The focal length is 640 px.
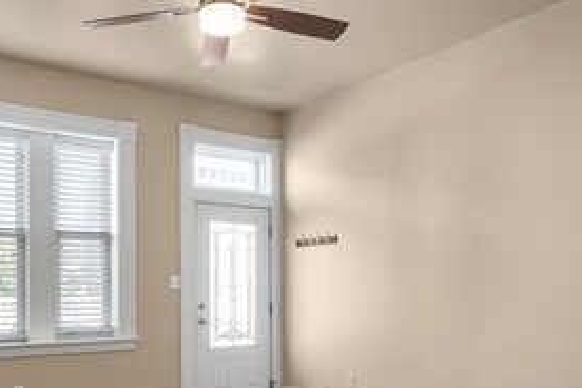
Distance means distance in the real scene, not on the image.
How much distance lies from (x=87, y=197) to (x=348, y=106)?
2.43 m

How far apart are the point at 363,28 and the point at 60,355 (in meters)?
3.40

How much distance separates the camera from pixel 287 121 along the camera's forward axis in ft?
21.5

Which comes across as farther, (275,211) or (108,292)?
(275,211)

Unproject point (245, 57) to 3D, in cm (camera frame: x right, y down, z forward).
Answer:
(-37, -103, 507)

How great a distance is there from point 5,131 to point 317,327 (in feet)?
10.5

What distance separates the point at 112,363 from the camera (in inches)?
204

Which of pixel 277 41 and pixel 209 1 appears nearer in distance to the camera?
pixel 209 1

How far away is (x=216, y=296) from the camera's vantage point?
5.95 meters

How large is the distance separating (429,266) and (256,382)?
2.21 metres

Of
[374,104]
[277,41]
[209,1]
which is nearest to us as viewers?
[209,1]

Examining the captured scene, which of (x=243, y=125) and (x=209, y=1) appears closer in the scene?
(x=209, y=1)

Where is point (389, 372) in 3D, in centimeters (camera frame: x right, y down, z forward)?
(79, 148, 517)

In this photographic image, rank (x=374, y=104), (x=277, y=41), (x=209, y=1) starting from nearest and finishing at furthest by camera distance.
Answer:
(x=209, y=1), (x=277, y=41), (x=374, y=104)

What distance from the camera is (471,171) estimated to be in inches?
187

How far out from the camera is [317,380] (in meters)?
5.88

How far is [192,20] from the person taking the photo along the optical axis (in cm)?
428

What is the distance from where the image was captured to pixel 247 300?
617 cm

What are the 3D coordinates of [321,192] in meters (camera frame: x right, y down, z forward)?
(0.27, 0.01, 6.07)

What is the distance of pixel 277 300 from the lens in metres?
6.31

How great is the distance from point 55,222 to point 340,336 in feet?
8.73

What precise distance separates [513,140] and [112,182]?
10.4 feet

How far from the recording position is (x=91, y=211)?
5289 mm
